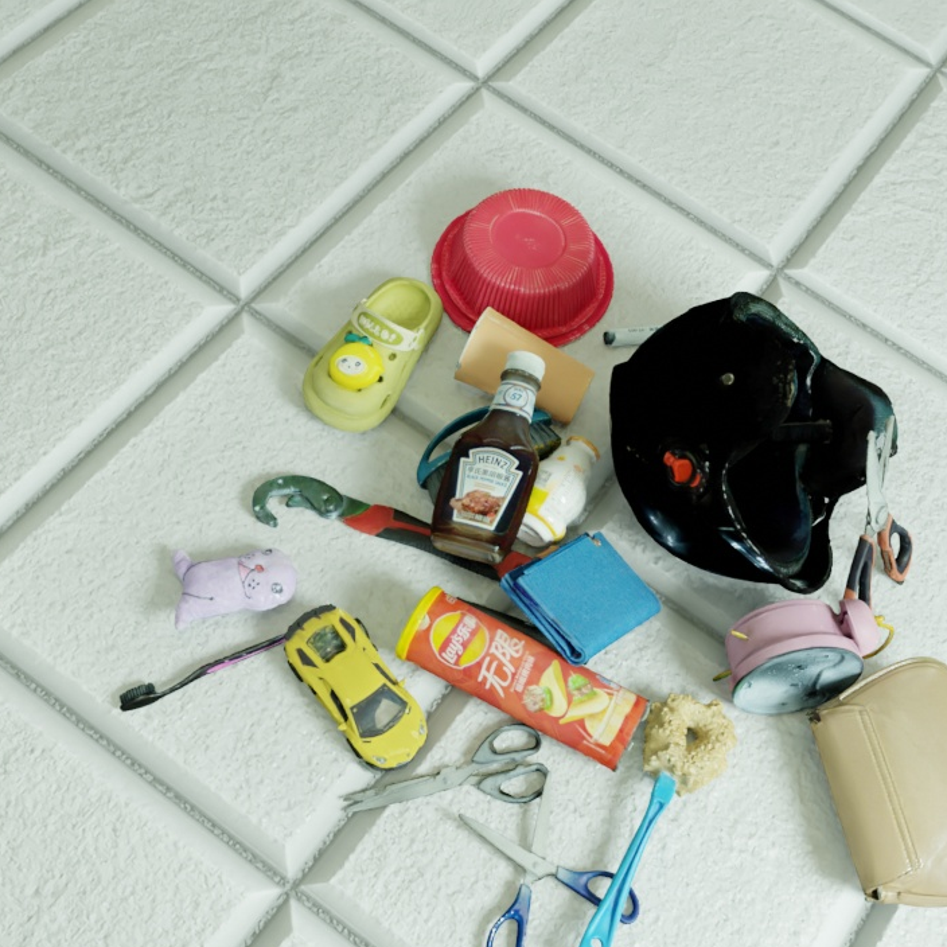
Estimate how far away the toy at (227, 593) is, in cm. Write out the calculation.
Opposite edges: (181, 589), (296, 586)
Physical span across the line of sight ~ 10.1 cm
Span in pixels = sqrt((296 - 181)**2 + (589 - 586)**2) = 115 px
Focal length ~ 1230 px
Distance = focal length * physical span / span in pixels = 1230 * 10.1 / 115 = 108.0 cm
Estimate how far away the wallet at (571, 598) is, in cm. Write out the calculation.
Opposite edges: (533, 560), (608, 647)
Physical span across the line of sight ~ 10.2 cm
Span in pixels = sqrt((608 - 533)**2 + (647 - 560)**2) = 115 px
Distance = focal length * physical span / span in pixels = 1230 * 10.2 / 115 = 109.1 cm
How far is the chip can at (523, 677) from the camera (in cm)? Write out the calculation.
Opposite edges: (410, 615), (631, 737)
Physical span across the line of sight ~ 21.7 cm
Span in pixels = sqrt((631 - 410)**2 + (737 - 615)**2) = 252 px
Distance = focal length * physical span / span in pixels = 1230 * 21.7 / 252 = 105.9 cm
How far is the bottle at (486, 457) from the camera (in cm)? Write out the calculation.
Opposite edges: (532, 353), (461, 557)
Physical span across the line of sight ~ 19.4 cm
Span in pixels = sqrt((532 - 461)**2 + (557 - 353)**2) = 216 px
Distance = focal length * physical span / span in pixels = 1230 * 19.4 / 216 = 110.5 cm
